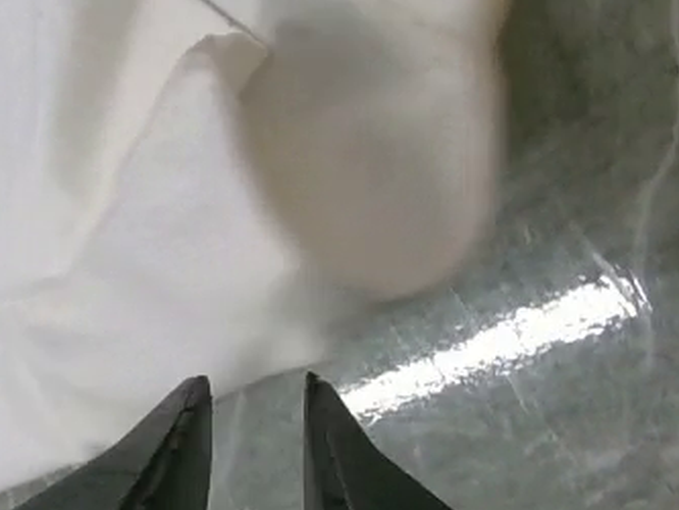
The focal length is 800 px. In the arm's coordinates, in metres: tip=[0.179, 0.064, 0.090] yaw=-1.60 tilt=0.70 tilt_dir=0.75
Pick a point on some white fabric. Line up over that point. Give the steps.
White fabric: pixel (25, 119)
Going straight down, the gripper lands at: (395, 284)
Error right in the picture ~ -0.145 m
Error up in the picture ~ 0.025 m
Picture right, in the arm's axes = (cos(yaw), sin(yaw)) = (cos(-1.60), sin(-1.60)) = (-0.029, -1.000)
Picture up, in the arm's axes = (-sin(yaw), cos(yaw)) = (1.000, -0.029)
Move = error right * picture right + error up * picture up = -0.145 * (-0.029, -1.000) + 0.025 * (1.000, -0.029) = (0.029, 0.144) m
Target = tip + move = (0.179, 0.064) + (0.029, 0.144) = (0.208, 0.208) m
Distance to move = sqrt(0.029**2 + 0.144**2) = 0.147 m
Lined up to begin with (within 0.02 m)? 0.147 >= 0.02, so no
